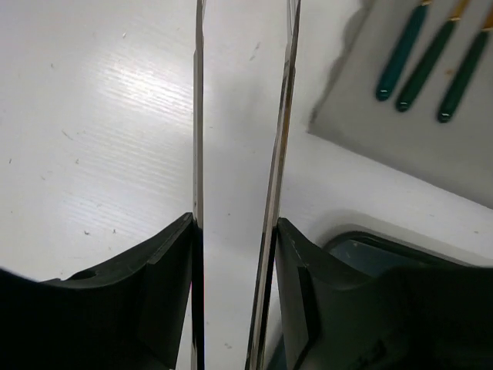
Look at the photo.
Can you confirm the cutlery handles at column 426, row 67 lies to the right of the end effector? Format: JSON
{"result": true}
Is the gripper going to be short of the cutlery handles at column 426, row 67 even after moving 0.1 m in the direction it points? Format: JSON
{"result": true}
